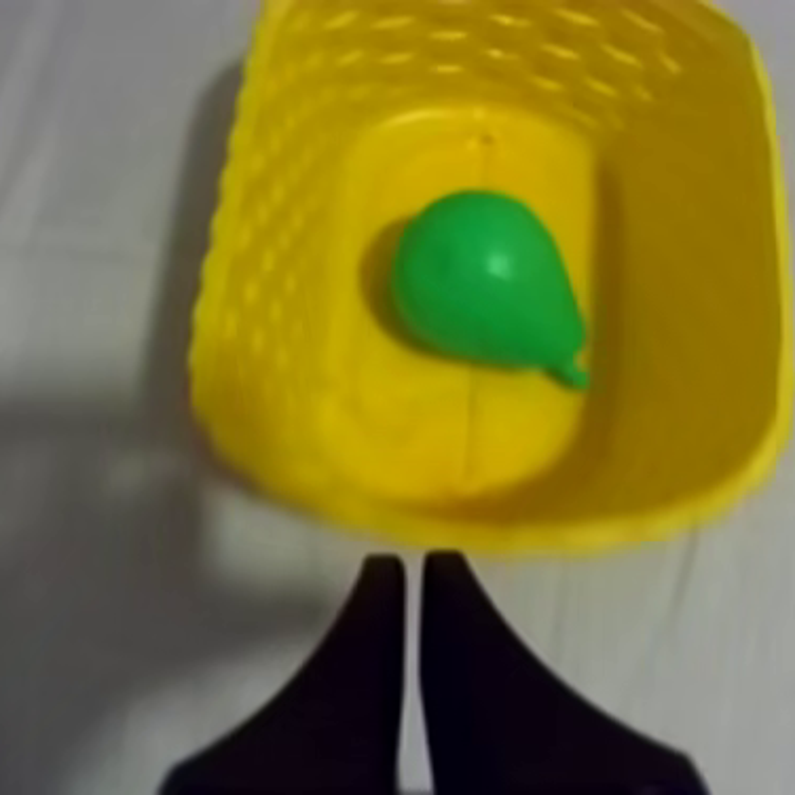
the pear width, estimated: 8 cm.
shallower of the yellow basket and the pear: The pear.
